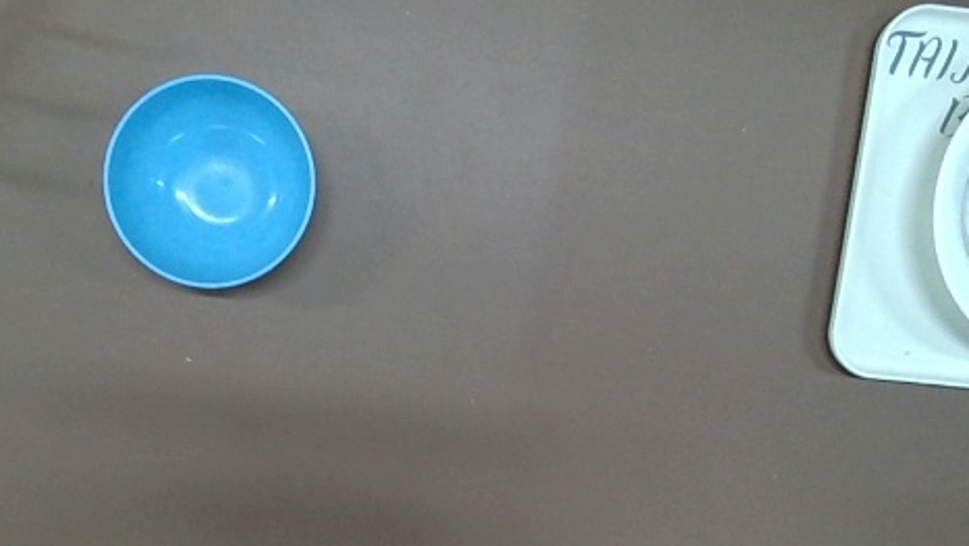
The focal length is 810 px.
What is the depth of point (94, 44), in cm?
55.4
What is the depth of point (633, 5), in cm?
56.1
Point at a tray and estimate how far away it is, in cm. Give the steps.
Position in the image: (899, 329)
Edge pixels: (928, 5), (928, 383)
Span in pixels = 383 - 5 = 378 px
Actual span ~ 27.2 cm
Depth = focal length * actual span / span in pixels = 810 * 27.2 / 378 = 58.3 cm
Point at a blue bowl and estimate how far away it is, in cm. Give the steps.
Position in the image: (208, 162)
Edge pixels: (209, 75), (209, 287)
Span in pixels = 287 - 75 = 212 px
Actual span ~ 13.7 cm
Depth = focal length * actual span / span in pixels = 810 * 13.7 / 212 = 52.3 cm
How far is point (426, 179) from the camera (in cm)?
57.0
